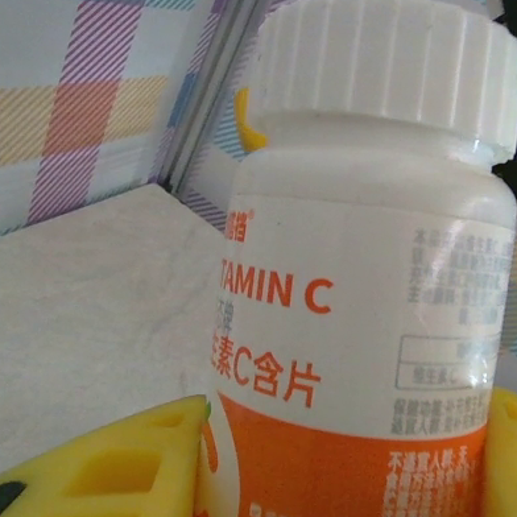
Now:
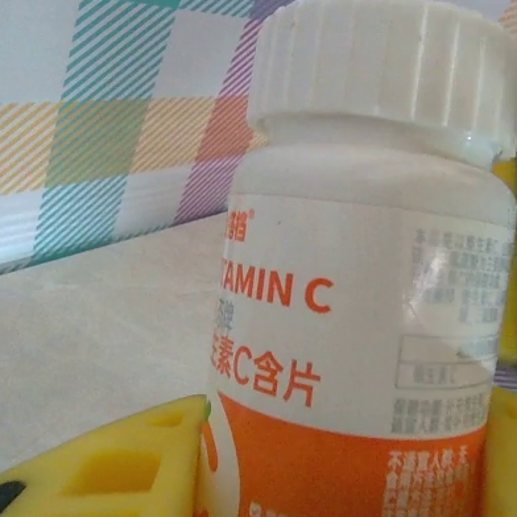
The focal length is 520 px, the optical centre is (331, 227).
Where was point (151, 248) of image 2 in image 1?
[0, 253]
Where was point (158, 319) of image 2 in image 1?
[15, 328]
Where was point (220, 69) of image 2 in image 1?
[56, 55]
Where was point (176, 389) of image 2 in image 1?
[40, 398]
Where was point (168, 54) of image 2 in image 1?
out of view
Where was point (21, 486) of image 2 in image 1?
on the gripper
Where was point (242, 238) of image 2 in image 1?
moved
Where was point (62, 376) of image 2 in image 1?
out of view
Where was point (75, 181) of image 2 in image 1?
out of view
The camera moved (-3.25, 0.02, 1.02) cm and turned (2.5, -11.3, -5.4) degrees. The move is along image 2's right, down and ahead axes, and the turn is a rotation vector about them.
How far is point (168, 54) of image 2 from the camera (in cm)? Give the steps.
Same point in image 1: out of view, so can't triangulate
Estimated depth ≈ 46.4 cm
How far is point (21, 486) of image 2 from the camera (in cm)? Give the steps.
Same point in image 1: it moves with the camera, so can't triangulate
Estimated depth ≈ 6.4 cm
